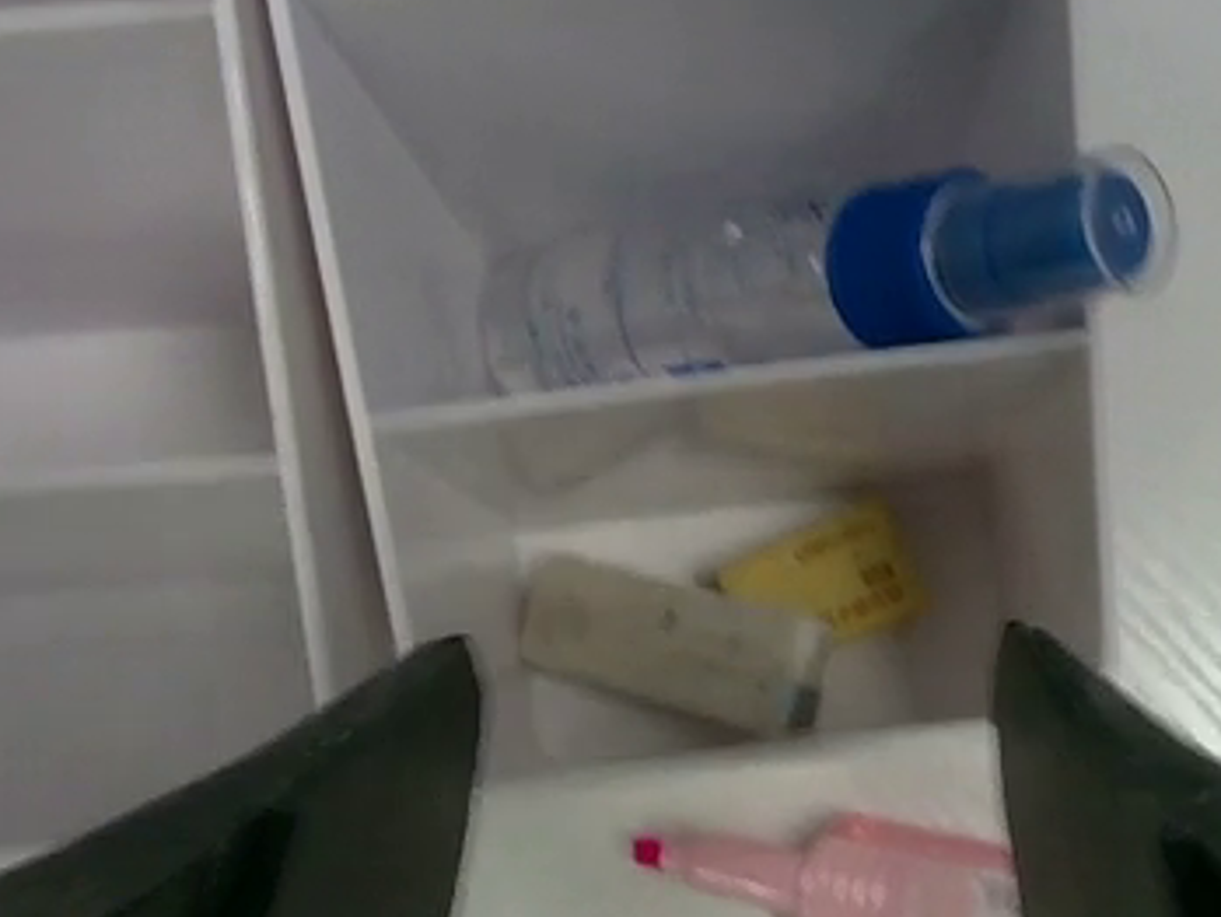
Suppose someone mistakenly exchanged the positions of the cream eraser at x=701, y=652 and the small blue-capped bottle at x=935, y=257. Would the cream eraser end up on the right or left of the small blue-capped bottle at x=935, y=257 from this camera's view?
right
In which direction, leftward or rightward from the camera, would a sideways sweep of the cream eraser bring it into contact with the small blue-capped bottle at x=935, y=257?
rightward
